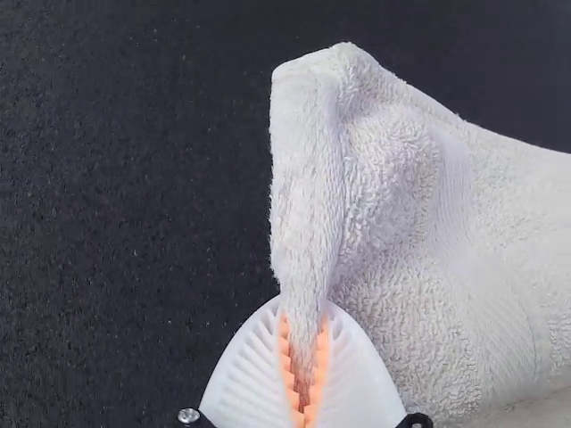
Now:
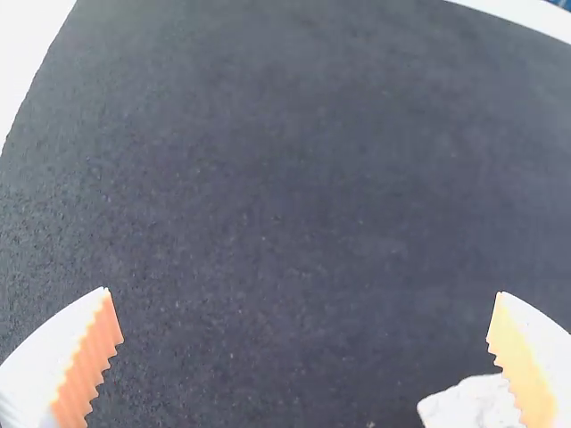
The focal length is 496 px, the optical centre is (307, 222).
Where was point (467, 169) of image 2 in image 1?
out of view
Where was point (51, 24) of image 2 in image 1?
out of view
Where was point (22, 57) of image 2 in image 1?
out of view
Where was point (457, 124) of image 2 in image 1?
out of view
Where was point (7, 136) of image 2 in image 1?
out of view
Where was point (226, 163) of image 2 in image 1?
out of view
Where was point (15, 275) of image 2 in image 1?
out of view
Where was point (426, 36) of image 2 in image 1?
out of view
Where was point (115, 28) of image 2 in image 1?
out of view
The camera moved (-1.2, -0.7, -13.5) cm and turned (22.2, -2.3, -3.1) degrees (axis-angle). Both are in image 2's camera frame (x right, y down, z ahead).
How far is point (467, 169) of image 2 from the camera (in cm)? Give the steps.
In image 1: out of view, so can't triangulate
Depth by eye ~ 44.1 cm
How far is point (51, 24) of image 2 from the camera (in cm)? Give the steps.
In image 1: out of view, so can't triangulate
Depth by eye ~ 44.6 cm
